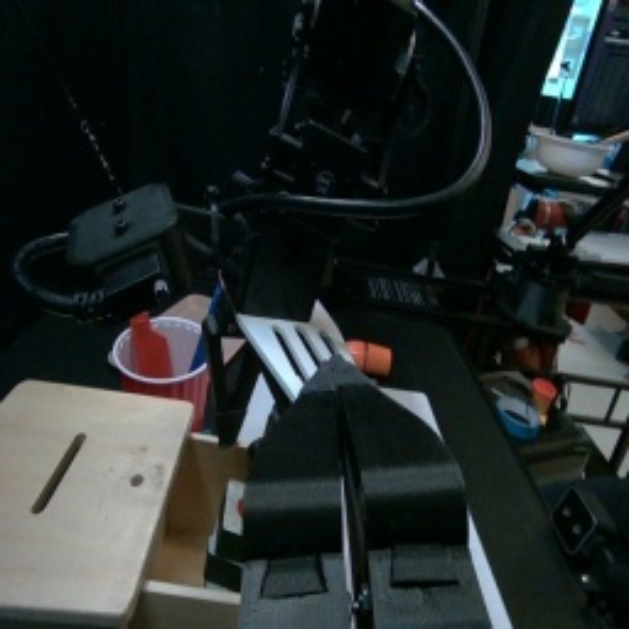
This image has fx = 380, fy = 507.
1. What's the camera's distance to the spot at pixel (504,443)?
~61 centimeters
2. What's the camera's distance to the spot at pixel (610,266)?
~120 centimeters
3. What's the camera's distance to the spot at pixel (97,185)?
~80 centimeters
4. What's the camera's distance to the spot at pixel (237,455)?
~34 centimeters
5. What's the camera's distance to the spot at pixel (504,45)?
~99 centimeters
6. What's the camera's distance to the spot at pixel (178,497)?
~36 centimeters
